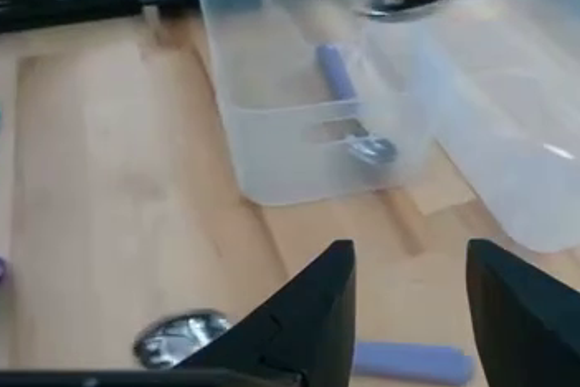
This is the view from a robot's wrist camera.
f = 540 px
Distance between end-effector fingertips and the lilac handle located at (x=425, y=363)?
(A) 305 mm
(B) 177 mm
(B)
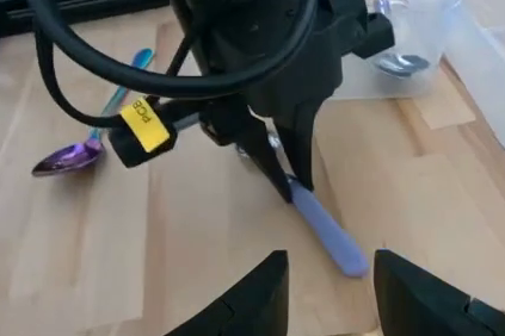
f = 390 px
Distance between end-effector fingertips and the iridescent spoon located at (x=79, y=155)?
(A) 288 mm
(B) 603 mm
(A)
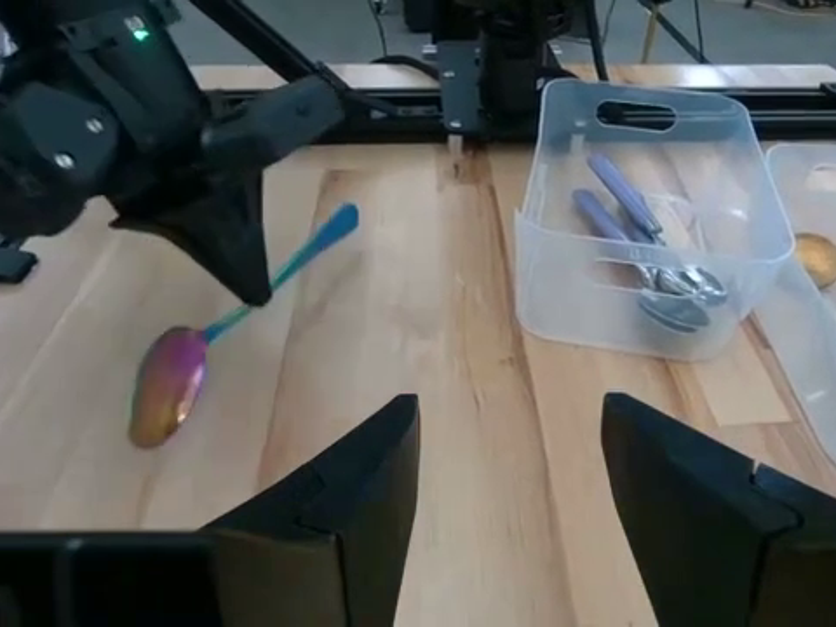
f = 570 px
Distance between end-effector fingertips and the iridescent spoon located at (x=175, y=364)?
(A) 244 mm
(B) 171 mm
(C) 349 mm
(A)
